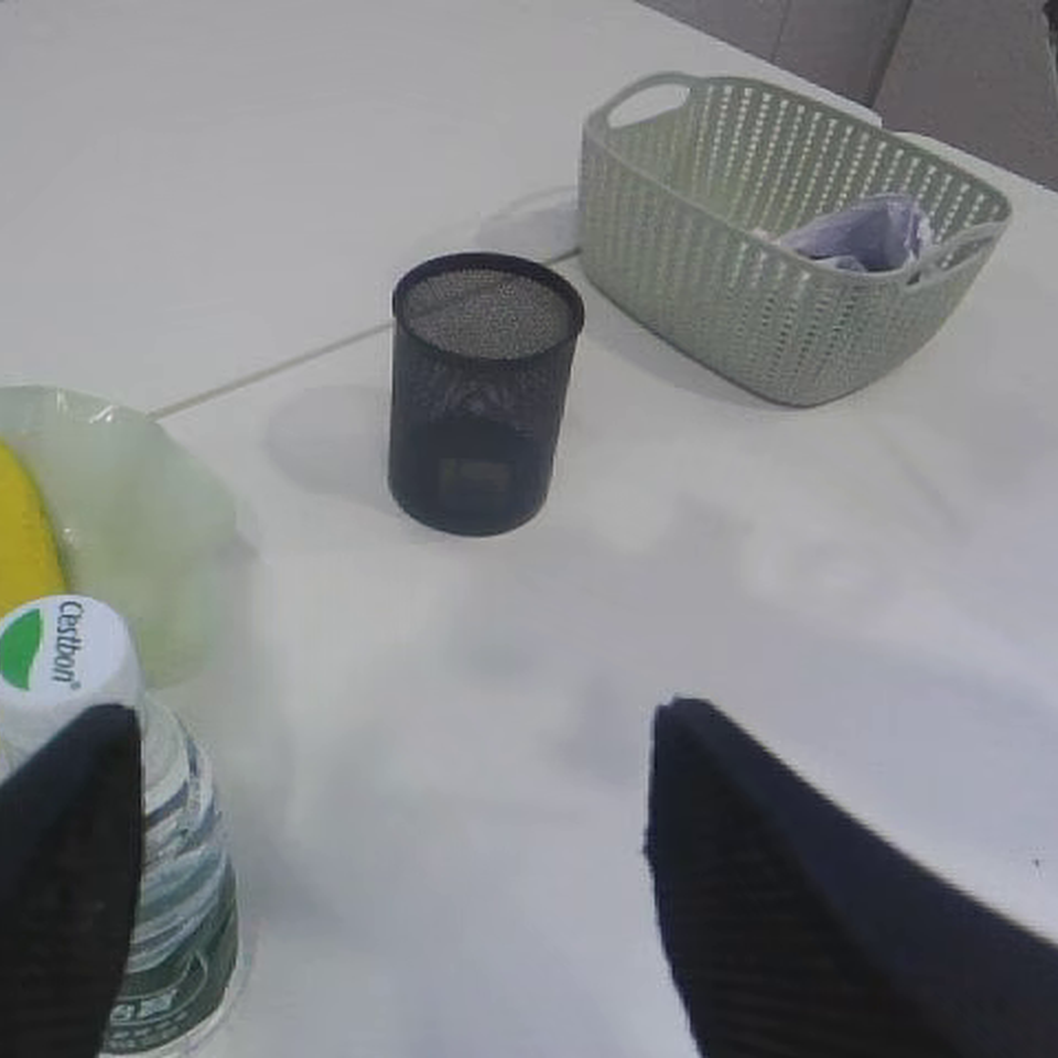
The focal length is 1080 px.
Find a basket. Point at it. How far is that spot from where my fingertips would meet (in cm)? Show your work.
Where the fingertips would meet: at (398, 776), depth ≈ 12.0 cm
Basket: at (730, 243), depth ≈ 54.1 cm
Ahead = object depth - fingertip depth = 54.1 - 12.0 = 42.1 cm
Right of the fingertips ≈ 17.3 cm
Down from the fingertips ≈ -15.5 cm
Total distance = √(ahead² + right² + down²) = √(42.1² + 17.3² + (-15.5)²) = 48.1 cm
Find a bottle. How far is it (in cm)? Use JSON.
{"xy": [186, 878], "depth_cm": 27.2}
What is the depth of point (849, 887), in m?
0.081
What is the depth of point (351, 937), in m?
0.366
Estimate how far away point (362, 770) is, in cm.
41.2
